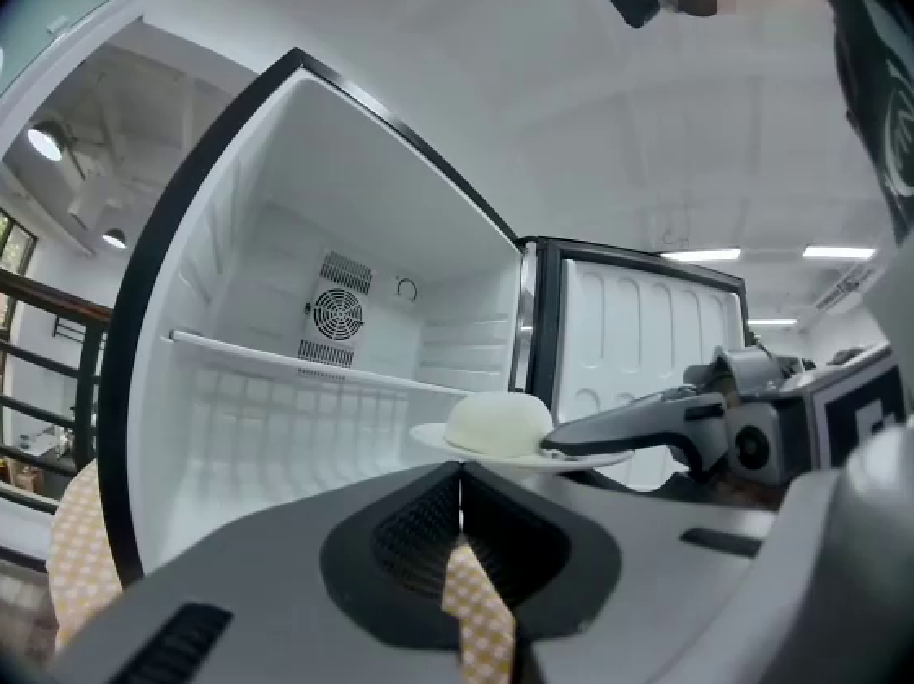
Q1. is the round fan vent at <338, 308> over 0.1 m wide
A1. no

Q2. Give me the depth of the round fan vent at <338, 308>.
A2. approx. 14.0 in

